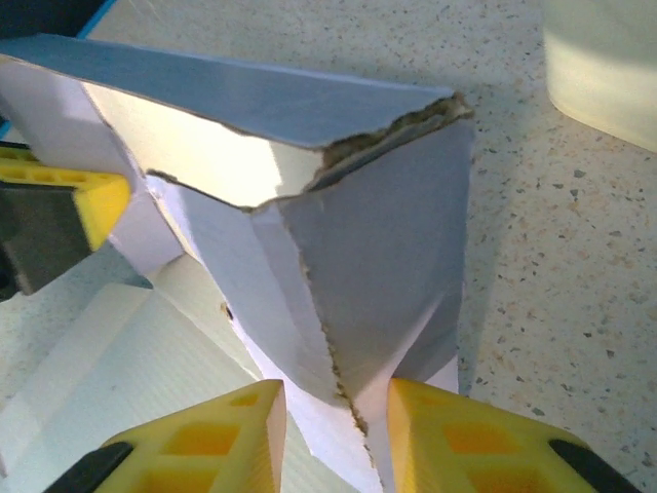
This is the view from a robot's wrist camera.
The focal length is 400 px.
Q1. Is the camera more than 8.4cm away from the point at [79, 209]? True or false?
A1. True

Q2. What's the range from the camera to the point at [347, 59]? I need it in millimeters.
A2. About 260mm

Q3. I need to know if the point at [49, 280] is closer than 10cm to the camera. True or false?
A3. False

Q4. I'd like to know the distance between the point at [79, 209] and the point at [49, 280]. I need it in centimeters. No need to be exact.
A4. About 4cm

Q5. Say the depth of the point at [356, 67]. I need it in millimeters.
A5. About 253mm

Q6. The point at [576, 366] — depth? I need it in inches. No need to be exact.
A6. About 5in

